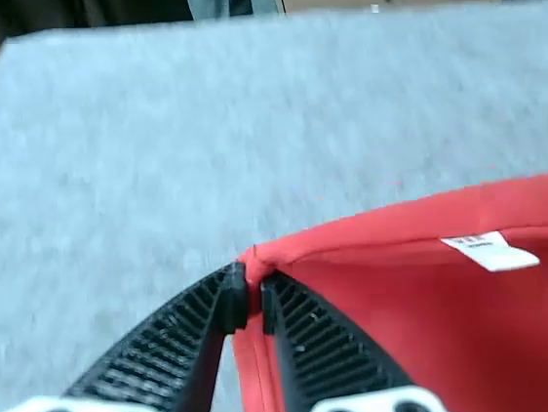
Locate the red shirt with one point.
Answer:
(423, 308)

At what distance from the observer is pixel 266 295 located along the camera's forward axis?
4.79 inches

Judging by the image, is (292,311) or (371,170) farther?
(371,170)

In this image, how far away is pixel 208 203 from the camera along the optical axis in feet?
1.027

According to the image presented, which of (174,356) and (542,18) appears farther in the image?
(542,18)

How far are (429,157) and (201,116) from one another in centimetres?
18.0

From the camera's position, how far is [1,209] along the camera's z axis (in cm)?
35.3

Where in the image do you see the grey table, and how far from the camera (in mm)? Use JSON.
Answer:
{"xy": [209, 131], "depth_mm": 350}

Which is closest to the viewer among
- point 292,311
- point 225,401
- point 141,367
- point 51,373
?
point 141,367

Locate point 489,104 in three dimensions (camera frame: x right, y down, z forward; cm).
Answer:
(14.8, -6.9, 30.7)

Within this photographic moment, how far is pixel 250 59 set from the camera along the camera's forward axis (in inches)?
15.21

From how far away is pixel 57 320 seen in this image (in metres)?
0.288

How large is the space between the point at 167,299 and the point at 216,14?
47.27 inches

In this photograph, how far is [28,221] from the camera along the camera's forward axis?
0.339 m

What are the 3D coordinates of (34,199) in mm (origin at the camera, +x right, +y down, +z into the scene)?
(-190, -5, 350)

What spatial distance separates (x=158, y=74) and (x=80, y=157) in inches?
4.06

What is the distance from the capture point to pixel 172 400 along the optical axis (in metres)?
0.080

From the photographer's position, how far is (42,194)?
0.351 m

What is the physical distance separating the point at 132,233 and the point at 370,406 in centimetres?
26.4
